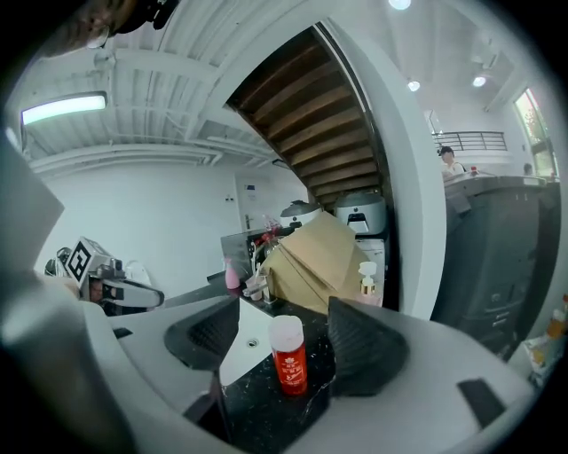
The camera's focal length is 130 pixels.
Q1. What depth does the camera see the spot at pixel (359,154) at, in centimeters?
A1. The camera is 159.3 centimeters from the spot at pixel (359,154).

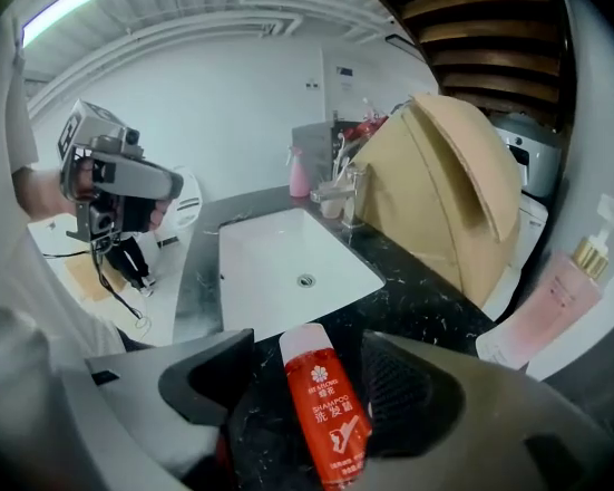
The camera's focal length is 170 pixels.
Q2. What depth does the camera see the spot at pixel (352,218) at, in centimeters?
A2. The camera is 44.4 centimeters from the spot at pixel (352,218).

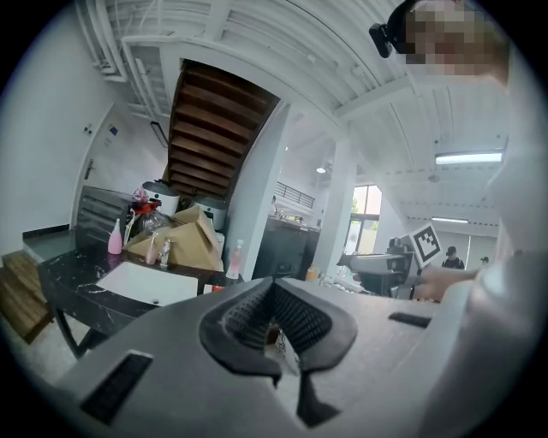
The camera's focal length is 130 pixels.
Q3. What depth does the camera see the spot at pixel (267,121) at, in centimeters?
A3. The camera is 199.7 centimeters from the spot at pixel (267,121).

